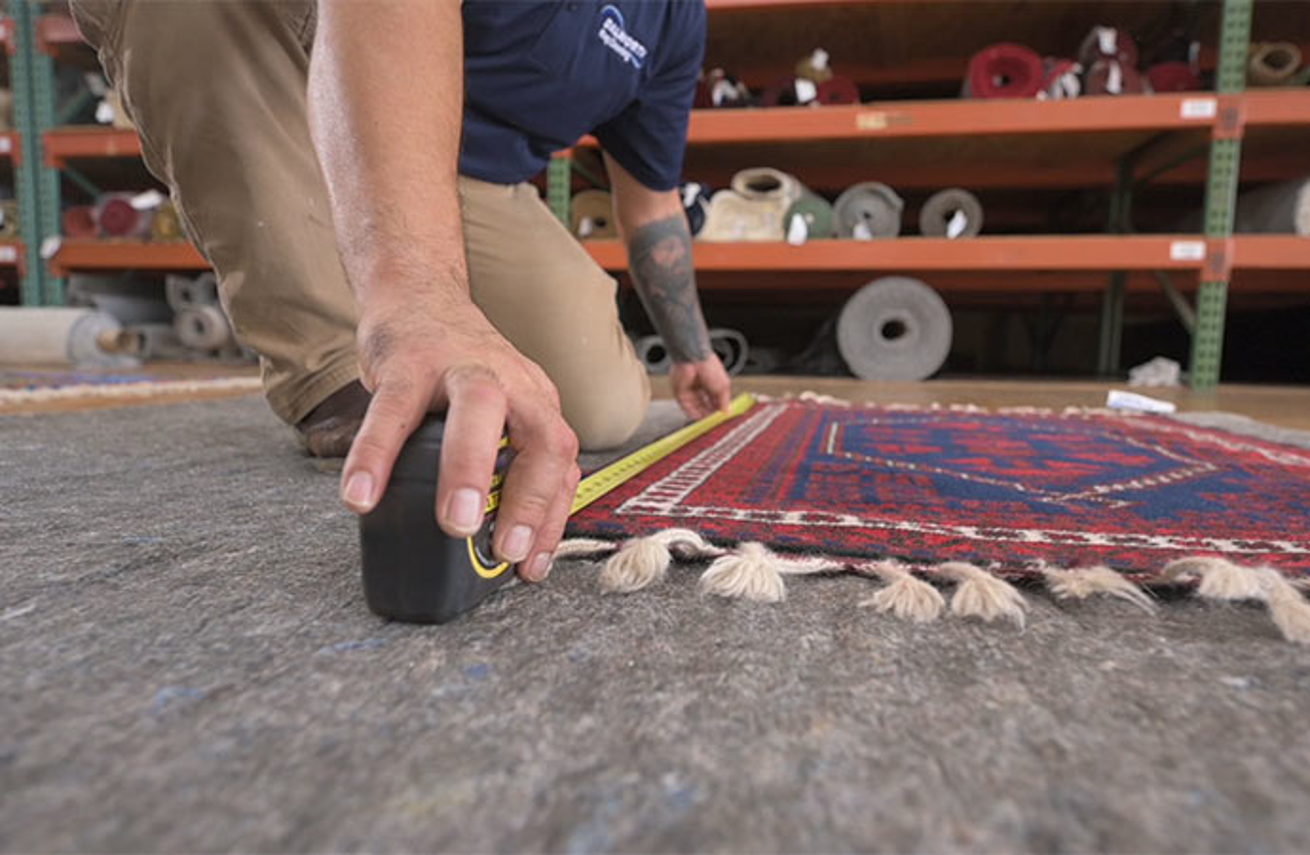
Does the width of the roll of carpet padding @ (895, 331) exceed 0.8 feet? Write 1 for yes and 0 for no.
Answer:
1
Now find how far the roll of carpet padding @ (895, 331) is from the red roll on shelf @ (1005, 73). (Unit: feet) Leave out the unit.
Answer:
3.2
